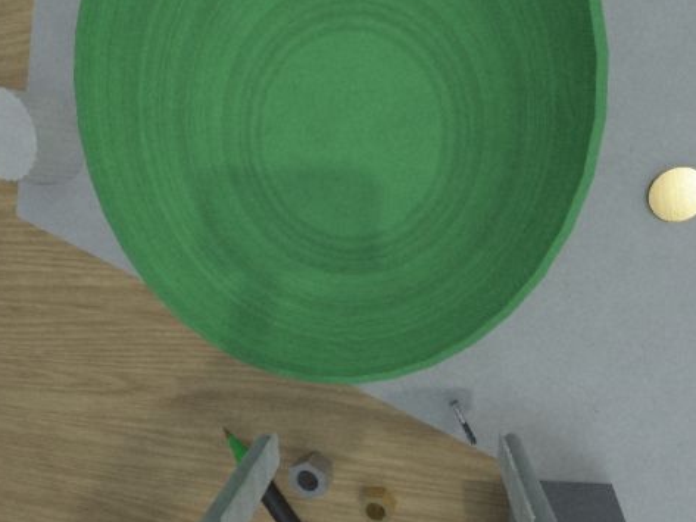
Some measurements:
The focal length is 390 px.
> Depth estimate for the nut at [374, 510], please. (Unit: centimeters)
about 20 centimeters
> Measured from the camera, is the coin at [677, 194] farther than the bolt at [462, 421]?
no
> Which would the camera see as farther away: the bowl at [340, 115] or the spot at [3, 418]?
the spot at [3, 418]
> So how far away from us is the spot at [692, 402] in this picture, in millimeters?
about 133 millimeters
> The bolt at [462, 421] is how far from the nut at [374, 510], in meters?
about 0.07 meters
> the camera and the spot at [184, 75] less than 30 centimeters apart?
yes
